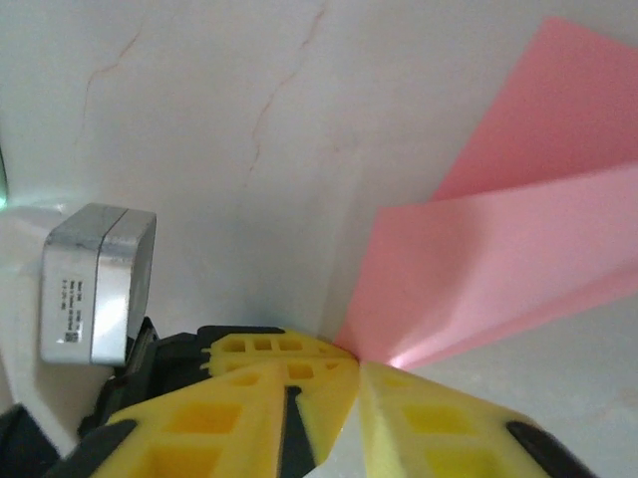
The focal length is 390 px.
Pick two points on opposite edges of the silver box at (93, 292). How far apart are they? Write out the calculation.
True span ≈ 5.3 cm
Endpoints: (87, 363), (102, 204)
Apparent span = sqrt((102 - 87)^2 + (363 - 204)^2) = 160 px
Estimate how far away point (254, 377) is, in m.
0.08
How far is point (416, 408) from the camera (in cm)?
7.0
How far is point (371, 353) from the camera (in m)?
0.17
